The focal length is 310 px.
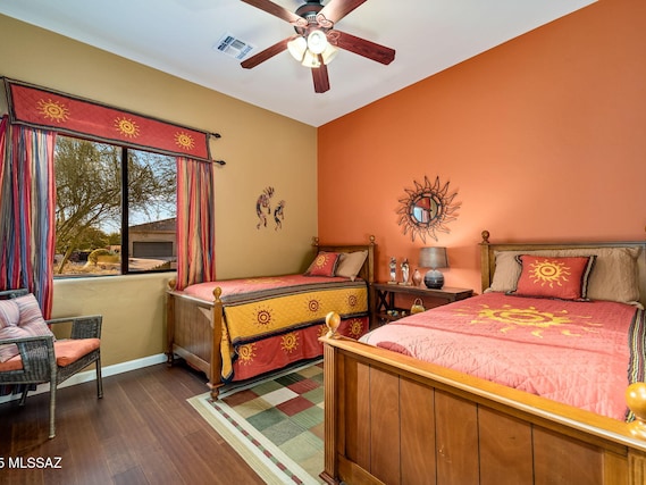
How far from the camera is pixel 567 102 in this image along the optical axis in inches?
98.4

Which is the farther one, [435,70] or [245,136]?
[245,136]

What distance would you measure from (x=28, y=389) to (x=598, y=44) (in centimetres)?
515

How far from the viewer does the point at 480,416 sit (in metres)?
1.01

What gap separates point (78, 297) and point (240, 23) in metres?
2.72

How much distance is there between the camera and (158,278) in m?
3.21

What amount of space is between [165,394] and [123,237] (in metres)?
1.58

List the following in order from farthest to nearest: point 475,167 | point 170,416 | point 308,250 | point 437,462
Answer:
point 308,250
point 475,167
point 170,416
point 437,462

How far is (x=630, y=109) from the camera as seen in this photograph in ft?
7.35

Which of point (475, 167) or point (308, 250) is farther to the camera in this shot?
point (308, 250)

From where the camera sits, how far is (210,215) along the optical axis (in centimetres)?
350

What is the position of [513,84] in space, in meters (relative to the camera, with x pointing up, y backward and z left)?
(1.44, -2.80, -1.73)

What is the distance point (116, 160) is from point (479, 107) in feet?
11.9

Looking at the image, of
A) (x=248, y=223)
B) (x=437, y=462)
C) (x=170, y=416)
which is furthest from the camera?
(x=248, y=223)

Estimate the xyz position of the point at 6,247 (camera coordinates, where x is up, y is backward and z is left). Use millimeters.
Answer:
(-33, -2360, 2392)

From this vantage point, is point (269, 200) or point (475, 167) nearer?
point (475, 167)

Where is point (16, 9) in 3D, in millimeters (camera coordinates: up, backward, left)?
(1811, -2429, 2384)

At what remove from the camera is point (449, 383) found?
3.44 ft

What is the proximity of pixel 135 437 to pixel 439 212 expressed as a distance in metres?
3.19

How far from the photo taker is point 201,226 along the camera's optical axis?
11.2 ft

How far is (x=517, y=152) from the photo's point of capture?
2.78 metres

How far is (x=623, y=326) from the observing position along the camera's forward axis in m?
1.45

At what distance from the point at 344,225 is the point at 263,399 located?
254 centimetres
